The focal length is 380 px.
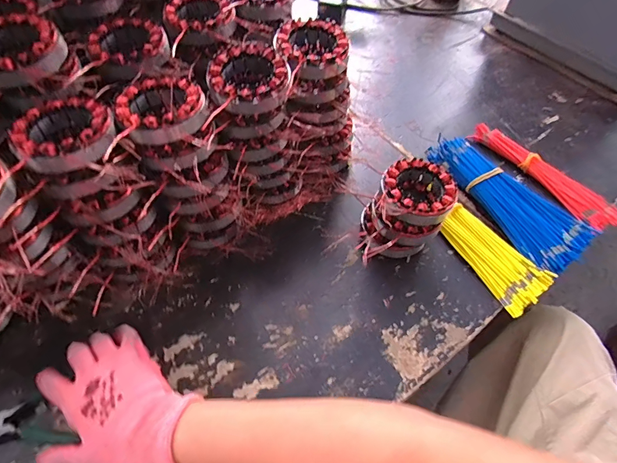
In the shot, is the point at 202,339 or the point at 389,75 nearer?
the point at 202,339

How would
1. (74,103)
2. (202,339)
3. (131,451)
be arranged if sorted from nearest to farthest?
(131,451)
(74,103)
(202,339)

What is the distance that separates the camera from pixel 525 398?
465 mm

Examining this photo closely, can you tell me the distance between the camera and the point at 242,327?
17.09 inches

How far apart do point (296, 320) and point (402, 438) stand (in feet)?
0.666

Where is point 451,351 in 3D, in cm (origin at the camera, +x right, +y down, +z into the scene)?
(15.9, 13.3, 42.3)

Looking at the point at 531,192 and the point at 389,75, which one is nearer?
the point at 531,192

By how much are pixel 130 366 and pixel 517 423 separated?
17.61 inches

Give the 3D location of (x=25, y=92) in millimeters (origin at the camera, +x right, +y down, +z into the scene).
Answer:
(-286, -140, 387)

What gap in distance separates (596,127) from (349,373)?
0.615 meters

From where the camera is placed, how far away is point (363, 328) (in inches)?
17.19

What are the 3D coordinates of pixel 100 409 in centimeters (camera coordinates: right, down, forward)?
(-17.1, 14.6, 31.5)

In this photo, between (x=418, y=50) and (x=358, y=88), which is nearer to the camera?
(x=358, y=88)

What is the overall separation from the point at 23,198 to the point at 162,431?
236 mm

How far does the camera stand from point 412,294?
0.464 meters

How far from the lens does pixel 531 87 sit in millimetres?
719

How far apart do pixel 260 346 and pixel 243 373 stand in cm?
3.4

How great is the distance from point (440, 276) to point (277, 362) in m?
0.228

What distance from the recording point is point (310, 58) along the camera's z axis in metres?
0.419

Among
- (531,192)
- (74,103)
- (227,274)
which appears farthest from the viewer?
(531,192)

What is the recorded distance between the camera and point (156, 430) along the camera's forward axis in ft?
0.970

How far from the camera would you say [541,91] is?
2.346 feet

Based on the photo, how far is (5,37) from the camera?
0.393m
